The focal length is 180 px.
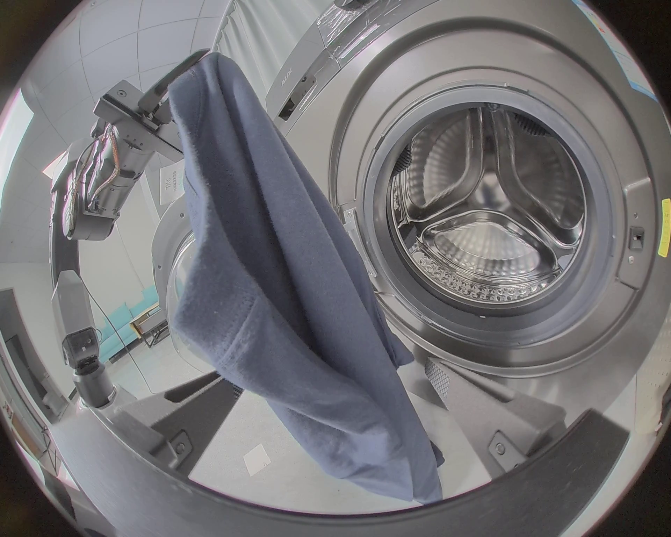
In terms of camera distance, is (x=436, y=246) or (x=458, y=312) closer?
(x=458, y=312)

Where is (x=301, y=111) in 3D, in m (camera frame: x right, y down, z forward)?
(-0.060, -0.265, 0.245)

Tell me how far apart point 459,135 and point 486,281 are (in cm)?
37.1

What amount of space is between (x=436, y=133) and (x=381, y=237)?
34.5cm

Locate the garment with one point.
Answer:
[294, 300]

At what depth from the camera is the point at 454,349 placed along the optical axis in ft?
0.872

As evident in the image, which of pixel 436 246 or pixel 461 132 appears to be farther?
pixel 436 246

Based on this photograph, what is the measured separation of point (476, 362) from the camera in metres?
0.237

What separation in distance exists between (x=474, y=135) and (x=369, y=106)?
301 millimetres

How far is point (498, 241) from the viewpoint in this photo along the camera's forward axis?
0.363 metres

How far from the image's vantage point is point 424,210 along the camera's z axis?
0.495m

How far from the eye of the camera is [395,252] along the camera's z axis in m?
0.322

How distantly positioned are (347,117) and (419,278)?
0.293 meters

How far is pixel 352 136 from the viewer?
22.5cm

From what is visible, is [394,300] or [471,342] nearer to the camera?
[471,342]

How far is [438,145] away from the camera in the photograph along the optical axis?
1.215 ft

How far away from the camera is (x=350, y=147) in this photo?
23.8 cm

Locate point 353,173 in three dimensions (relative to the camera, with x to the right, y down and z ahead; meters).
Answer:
(0.026, -0.146, 0.261)
